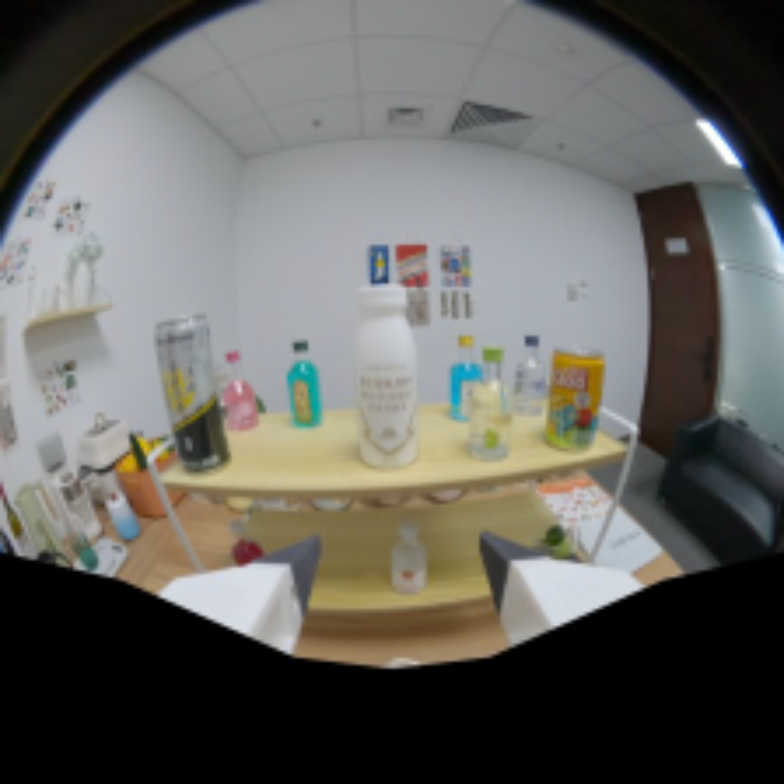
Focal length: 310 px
Q1. So how long's the white bottle at (x=386, y=400)? Use a full sentence.
A1. The span of the white bottle at (x=386, y=400) along its longest direction is 14.7 cm.

Q2. how wide the white bottle at (x=386, y=400) is? Use a full sentence.
A2. A gripper closing on the white bottle at (x=386, y=400) needs an opening of about 4.4 cm.

Q3. I want to know how far the white bottle at (x=386, y=400) is from the camera. Use a full sentence.
A3. The distance between the lens and the white bottle at (x=386, y=400) is 23.7 cm.

